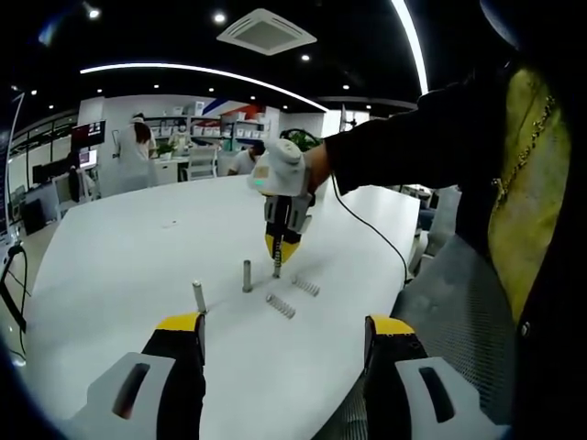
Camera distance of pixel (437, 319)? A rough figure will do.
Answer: 19 cm.
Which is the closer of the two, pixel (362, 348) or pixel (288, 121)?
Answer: Pixel (362, 348).
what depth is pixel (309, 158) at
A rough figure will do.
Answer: 29 cm.
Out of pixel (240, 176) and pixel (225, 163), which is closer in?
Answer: Pixel (240, 176).
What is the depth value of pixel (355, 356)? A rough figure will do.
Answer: 21 cm.
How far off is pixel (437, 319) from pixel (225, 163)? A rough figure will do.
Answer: 246 cm.
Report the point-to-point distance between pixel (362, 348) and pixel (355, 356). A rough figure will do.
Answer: 2 cm.
